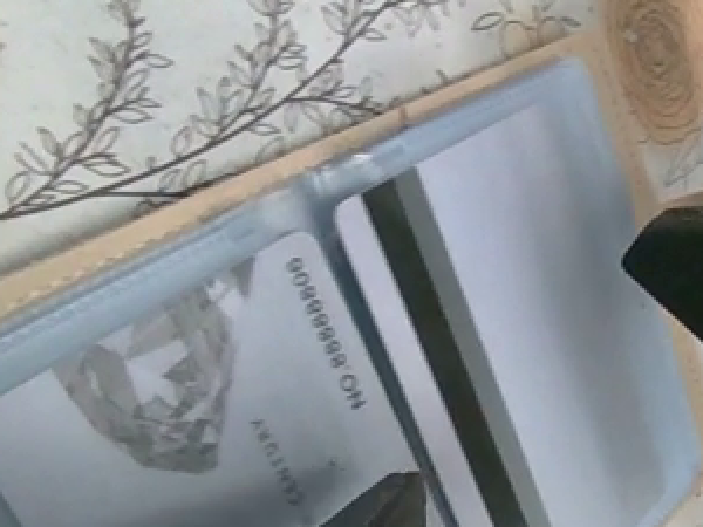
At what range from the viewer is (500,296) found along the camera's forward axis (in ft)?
0.60

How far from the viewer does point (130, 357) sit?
0.14m

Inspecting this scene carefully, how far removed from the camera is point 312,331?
156mm

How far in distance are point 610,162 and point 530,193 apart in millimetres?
28

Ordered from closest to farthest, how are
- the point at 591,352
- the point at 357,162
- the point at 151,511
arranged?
the point at 151,511 < the point at 357,162 < the point at 591,352

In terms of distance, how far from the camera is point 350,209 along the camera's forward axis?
16.2cm

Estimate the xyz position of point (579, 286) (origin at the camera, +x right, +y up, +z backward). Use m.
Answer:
(0.046, -0.004, -0.200)

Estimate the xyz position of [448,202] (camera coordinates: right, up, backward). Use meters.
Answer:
(0.017, 0.010, -0.174)

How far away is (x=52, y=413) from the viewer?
13.6cm

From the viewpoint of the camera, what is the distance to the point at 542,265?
192mm

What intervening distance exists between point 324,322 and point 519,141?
2.28 inches

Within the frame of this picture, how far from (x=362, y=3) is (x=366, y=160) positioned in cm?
2.8

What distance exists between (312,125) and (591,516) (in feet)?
0.31

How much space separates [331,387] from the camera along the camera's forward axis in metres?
0.16

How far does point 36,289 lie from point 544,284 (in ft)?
0.31

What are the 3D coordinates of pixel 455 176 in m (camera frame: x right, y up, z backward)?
(0.019, 0.015, -0.179)

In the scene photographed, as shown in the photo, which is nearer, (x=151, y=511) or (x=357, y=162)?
(x=151, y=511)

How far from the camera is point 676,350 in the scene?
22.1cm

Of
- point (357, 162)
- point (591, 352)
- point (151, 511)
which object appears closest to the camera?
point (151, 511)

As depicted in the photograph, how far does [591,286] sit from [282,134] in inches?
2.93

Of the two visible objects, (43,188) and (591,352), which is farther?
(591,352)

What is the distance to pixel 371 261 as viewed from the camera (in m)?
0.16
